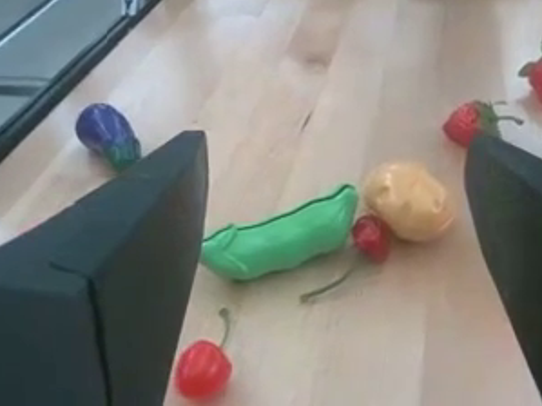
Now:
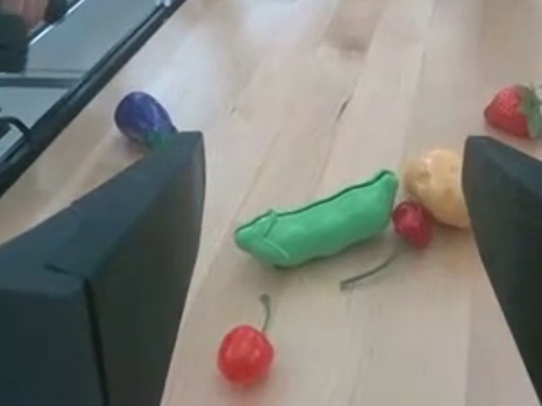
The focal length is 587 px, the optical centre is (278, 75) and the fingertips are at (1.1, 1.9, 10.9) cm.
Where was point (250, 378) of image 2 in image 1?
[207, 395]
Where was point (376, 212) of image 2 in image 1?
[336, 226]
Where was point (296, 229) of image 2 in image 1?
[256, 242]
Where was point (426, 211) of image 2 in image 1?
[385, 225]
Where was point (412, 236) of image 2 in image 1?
[371, 250]
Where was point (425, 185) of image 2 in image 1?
[384, 200]
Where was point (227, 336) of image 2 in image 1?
[185, 351]
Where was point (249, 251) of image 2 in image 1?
[208, 265]
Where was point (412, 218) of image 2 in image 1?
[371, 232]
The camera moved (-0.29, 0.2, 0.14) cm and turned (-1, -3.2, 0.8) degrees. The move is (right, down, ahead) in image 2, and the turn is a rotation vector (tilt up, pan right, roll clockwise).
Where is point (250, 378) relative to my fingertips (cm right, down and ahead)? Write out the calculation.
Same point in image 1: (207, 395)
Lens distortion: small
Without the rotation = (207, 395) rotated by (1, 3.2, -0.8) degrees = (245, 381)
Shift in x = 245 - 250 = -5 px, too small to triangulate
Depth ≈ 26.4 cm
Right of the camera ≈ -1.2 cm
Down from the camera ≈ 13.8 cm
Offset = (right, down, depth) - fingertips = (-1.2, 13.8, 26.4) - (1.1, 1.9, 10.9) = (-2.3, 11.9, 15.5) cm
Between the fingers? no
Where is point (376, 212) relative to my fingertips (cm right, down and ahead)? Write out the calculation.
Same point in image 1: (336, 226)
Lens distortion: small
Without the rotation = (336, 226) rotated by (1, 3.2, -0.8) degrees = (371, 215)
Shift in x = 371 - 376 = -5 px, too small to triangulate
Depth ≈ 31.7 cm
Right of the camera = (x - centre x) × depth / focal length = (376 - 278) × 31.7 / 587 = 5.3 cm
Down from the camera = (y - centre y) × depth / focal length = (212 - 75) × 31.7 / 587 = 7.4 cm
Offset = (right, down, depth) - fingertips = (5.3, 7.4, 31.7) - (1.1, 1.9, 10.9) = (4.2, 5.5, 20.8) cm
Between the fingers? no
